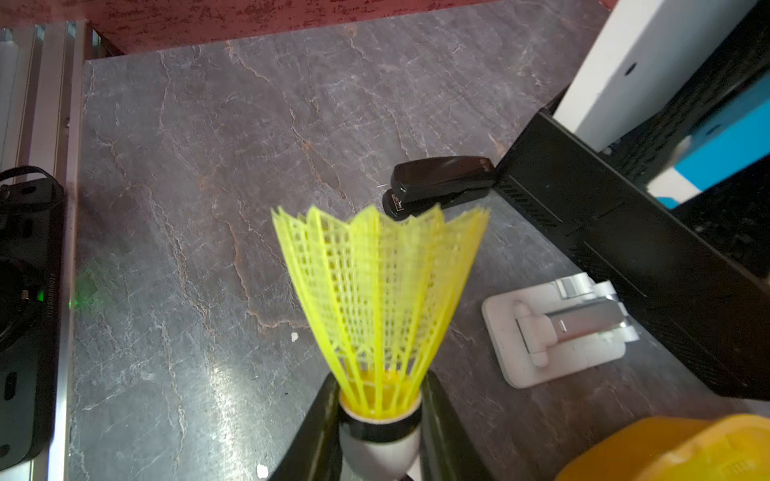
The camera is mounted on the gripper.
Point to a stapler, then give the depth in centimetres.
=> 441,183, 22.7 centimetres
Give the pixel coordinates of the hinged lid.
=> This photo doesn't show any hinged lid.
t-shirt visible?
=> no
